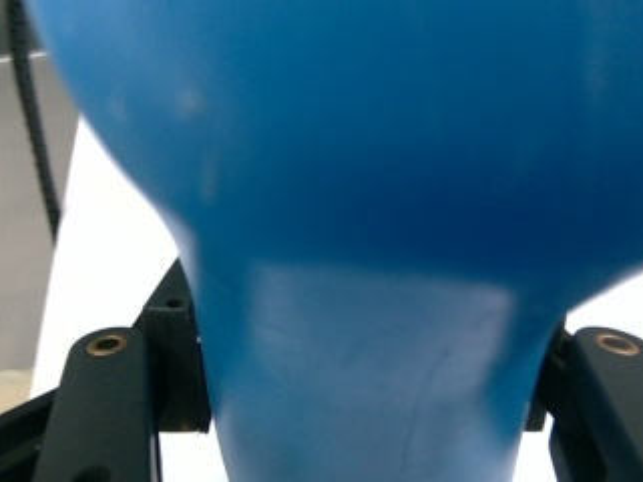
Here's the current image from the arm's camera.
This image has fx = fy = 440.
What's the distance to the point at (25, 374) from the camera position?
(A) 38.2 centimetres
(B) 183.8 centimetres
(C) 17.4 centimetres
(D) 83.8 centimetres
A

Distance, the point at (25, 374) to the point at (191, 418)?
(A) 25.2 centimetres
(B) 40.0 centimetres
B

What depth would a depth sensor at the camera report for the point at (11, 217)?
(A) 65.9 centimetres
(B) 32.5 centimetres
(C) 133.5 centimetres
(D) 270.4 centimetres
C

